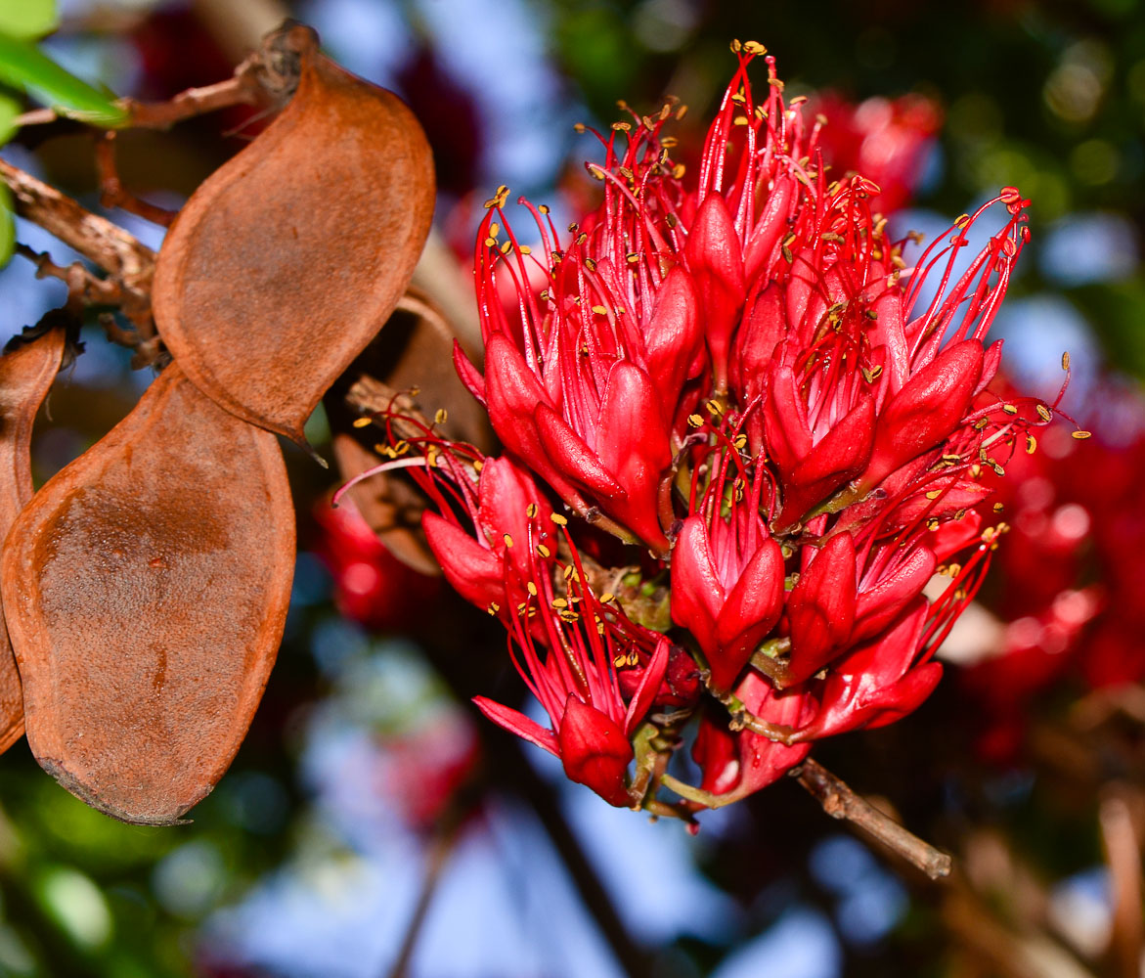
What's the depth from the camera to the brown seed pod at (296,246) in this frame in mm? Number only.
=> 219
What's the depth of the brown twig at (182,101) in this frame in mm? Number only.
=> 247
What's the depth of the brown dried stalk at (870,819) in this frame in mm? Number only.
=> 212
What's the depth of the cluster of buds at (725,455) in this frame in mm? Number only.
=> 211
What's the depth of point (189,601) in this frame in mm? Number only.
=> 210
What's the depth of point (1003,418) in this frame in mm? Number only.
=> 224
